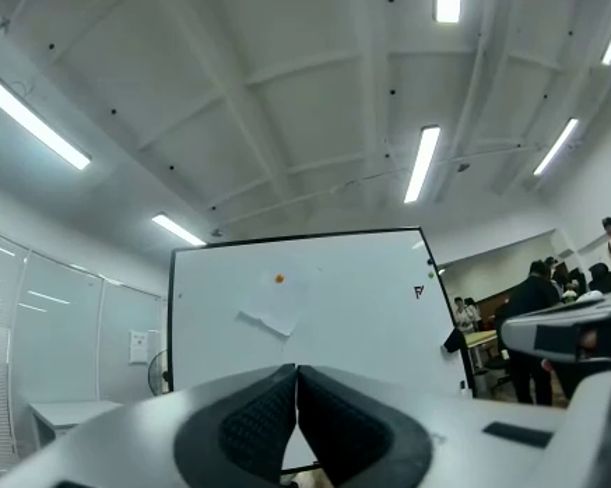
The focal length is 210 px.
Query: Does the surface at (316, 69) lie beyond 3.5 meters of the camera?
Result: No.
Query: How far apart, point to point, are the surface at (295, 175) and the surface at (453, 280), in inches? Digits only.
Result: 176.1
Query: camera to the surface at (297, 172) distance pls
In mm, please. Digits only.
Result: 3513
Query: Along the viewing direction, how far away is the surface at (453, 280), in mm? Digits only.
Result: 4615
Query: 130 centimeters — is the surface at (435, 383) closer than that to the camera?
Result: Yes.
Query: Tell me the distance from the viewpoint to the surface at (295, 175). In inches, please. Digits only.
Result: 141.6
